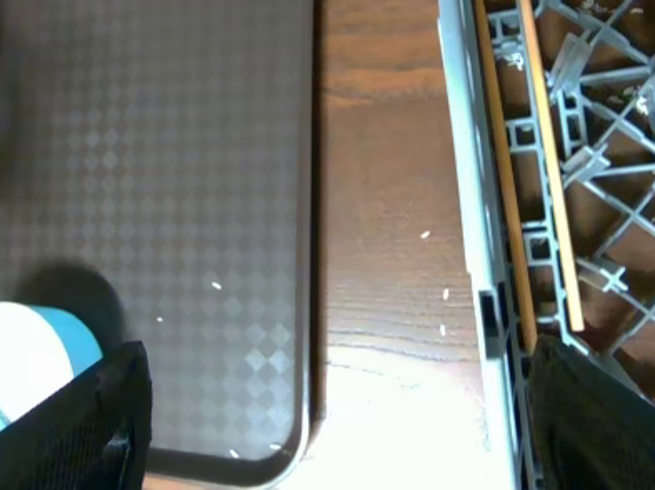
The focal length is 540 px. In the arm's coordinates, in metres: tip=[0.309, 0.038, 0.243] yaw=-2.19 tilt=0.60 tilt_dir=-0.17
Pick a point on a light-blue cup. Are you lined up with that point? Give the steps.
Light-blue cup: pixel (22, 347)
Spot straight below the gripper: (460, 285)
Error right in the picture ≈ -0.331 m
Error up in the picture ≈ -0.057 m
Picture right, in the arm's axes = (cos(yaw), sin(yaw)) = (cos(-2.19), sin(-2.19)) = (-0.580, -0.814)
Picture up, in the arm's axes = (-sin(yaw), cos(yaw)) = (0.814, -0.580)
Move = error right * picture right + error up * picture up = -0.331 * (-0.580, -0.814) + (-0.057) * (0.814, -0.580) = (0.146, 0.302) m
New position = tip + move = (0.309, 0.038) + (0.146, 0.302) = (0.455, 0.340) m
Distance to move = sqrt(0.146^2 + 0.302^2) = 0.335 m
Lined up (within 0.02 m)? 0.335 >= 0.02, so no
